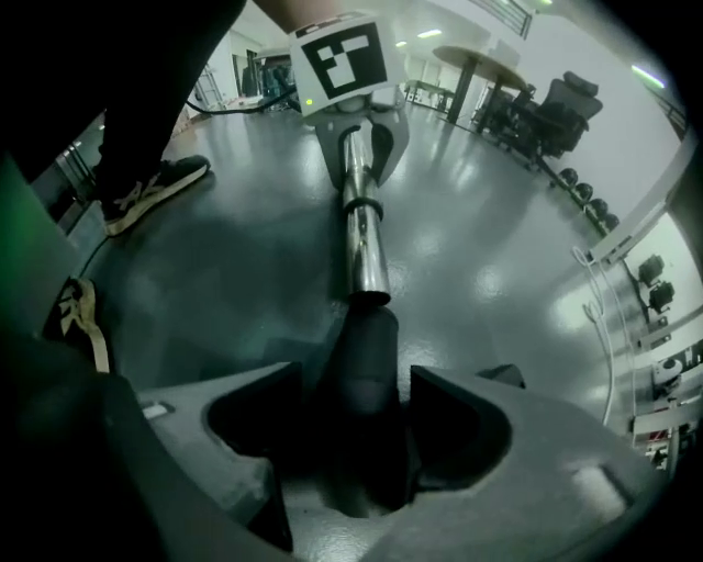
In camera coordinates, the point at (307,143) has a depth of 34.2 centimetres.
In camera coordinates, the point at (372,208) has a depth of 16.1 centimetres.
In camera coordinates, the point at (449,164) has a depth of 36.5 centimetres.
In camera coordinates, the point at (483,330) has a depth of 14.7 centimetres.
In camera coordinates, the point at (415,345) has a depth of 13.9 centimetres.
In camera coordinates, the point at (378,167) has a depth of 20.1 centimetres.
